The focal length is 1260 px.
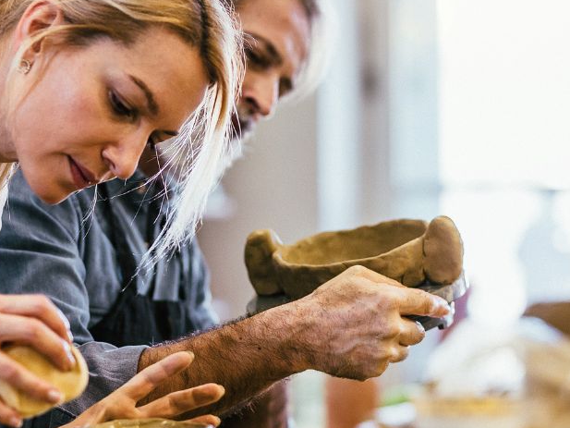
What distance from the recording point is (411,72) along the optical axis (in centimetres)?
481

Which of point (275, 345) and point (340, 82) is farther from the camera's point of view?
point (340, 82)

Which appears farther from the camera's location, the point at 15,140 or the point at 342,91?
the point at 342,91

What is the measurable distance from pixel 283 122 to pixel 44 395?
132 inches

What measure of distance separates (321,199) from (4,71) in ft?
9.79

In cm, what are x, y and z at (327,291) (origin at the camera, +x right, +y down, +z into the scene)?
(5, 10, 162)

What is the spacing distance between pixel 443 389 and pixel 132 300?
1.66m

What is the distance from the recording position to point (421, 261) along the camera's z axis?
1.66m

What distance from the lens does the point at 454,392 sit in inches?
139

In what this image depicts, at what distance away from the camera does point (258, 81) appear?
2.27 metres

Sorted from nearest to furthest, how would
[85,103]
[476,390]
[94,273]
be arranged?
[85,103]
[94,273]
[476,390]

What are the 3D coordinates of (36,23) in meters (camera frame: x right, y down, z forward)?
(-0.29, -0.22, 1.46)

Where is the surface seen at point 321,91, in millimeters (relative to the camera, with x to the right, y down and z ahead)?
(129, -428, 4425)

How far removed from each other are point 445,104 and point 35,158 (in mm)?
3458

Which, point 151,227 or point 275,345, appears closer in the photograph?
point 275,345

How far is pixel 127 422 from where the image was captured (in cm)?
131

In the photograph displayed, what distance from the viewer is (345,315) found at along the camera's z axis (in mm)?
1601

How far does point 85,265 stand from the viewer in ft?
6.65

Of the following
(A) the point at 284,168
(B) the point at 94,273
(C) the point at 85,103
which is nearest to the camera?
(C) the point at 85,103

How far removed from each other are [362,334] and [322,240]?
0.30 m

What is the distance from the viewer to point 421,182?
479 centimetres

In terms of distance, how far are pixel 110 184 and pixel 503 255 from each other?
9.20ft

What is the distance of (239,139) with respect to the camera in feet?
7.29
